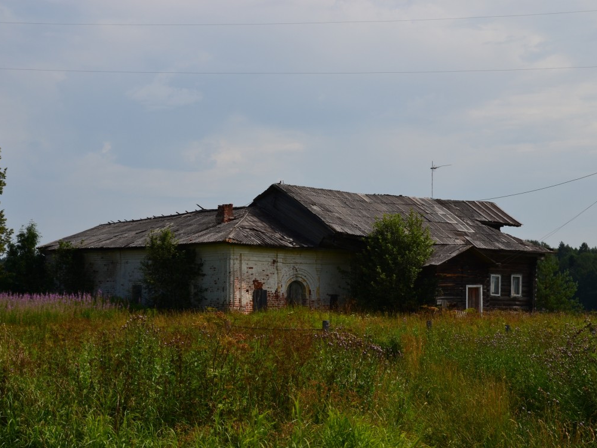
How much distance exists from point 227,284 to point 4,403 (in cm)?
1544

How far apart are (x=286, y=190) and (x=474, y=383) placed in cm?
1872

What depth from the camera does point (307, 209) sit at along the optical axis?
2620 centimetres

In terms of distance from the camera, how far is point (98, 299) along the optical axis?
21.7 metres

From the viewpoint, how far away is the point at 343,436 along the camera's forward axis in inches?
256

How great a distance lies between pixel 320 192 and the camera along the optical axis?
30.1 metres

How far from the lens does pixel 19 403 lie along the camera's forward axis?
7252 millimetres

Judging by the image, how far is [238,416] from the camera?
7215 mm

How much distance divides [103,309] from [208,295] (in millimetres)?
4240

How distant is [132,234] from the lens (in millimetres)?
29901

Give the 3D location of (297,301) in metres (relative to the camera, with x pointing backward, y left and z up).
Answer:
(-24.94, 0.04, -2.96)

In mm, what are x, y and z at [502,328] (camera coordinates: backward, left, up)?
(-15348, -4787, -2440)

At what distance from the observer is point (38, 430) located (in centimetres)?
678

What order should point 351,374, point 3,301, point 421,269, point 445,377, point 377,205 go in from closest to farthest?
point 351,374 → point 445,377 → point 3,301 → point 421,269 → point 377,205

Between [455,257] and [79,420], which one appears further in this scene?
[455,257]

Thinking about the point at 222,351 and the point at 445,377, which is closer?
the point at 222,351

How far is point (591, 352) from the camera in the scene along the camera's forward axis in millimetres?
8932

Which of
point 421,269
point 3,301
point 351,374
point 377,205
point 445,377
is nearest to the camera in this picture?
point 351,374

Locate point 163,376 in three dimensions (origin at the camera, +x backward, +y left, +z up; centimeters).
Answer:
(-773, 161, -182)

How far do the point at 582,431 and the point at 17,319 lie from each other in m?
14.4

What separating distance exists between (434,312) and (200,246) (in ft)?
28.3

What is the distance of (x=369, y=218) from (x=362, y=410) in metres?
21.1

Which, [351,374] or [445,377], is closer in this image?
[351,374]
